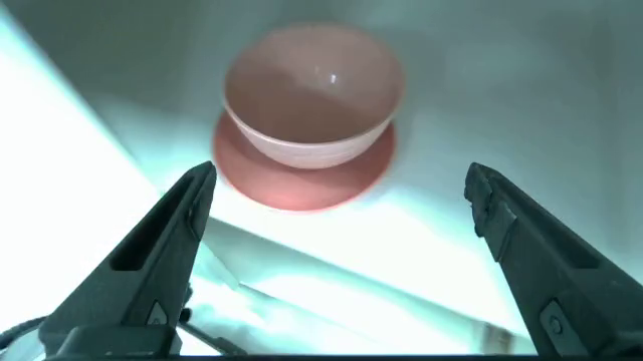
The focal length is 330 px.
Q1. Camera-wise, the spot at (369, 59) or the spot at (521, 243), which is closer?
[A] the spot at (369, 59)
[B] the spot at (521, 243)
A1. B

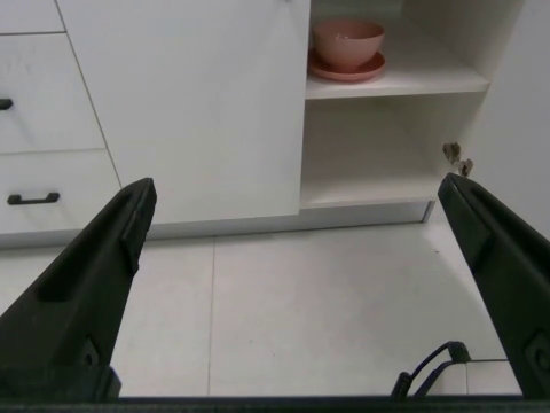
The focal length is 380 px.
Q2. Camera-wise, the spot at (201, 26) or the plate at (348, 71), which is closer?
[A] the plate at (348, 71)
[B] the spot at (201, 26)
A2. B

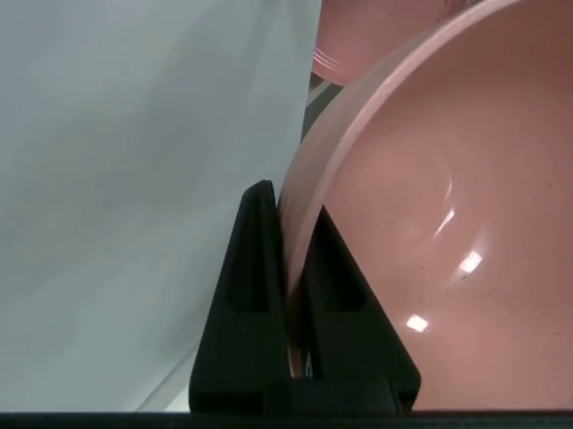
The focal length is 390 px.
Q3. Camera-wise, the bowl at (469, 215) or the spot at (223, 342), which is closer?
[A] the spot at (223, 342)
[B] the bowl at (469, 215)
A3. A

